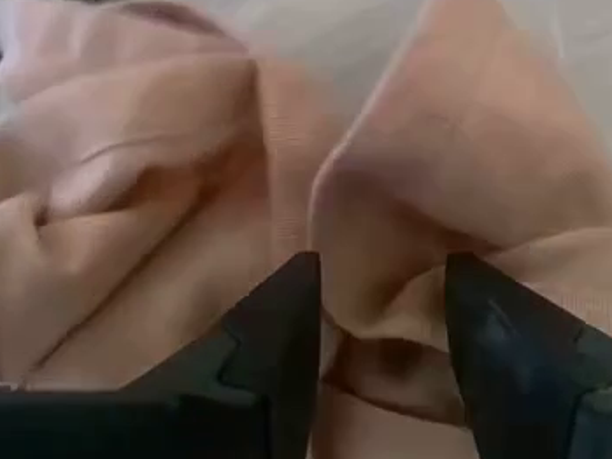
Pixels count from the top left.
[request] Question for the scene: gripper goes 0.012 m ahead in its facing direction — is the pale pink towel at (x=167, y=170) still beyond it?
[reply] Yes.
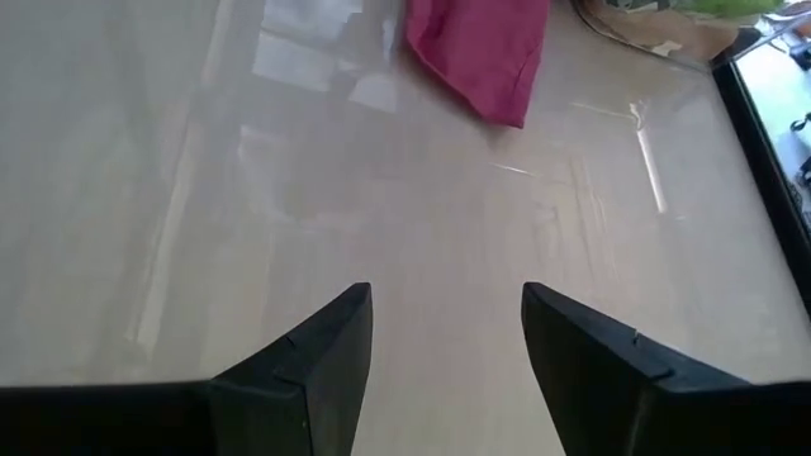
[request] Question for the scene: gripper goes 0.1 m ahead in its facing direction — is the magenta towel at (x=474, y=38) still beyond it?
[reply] Yes.
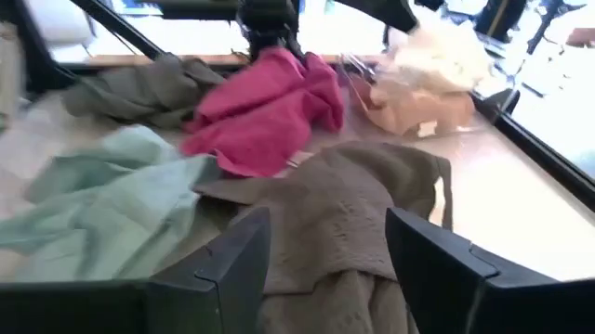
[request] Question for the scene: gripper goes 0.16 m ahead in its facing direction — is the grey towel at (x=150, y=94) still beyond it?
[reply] Yes.
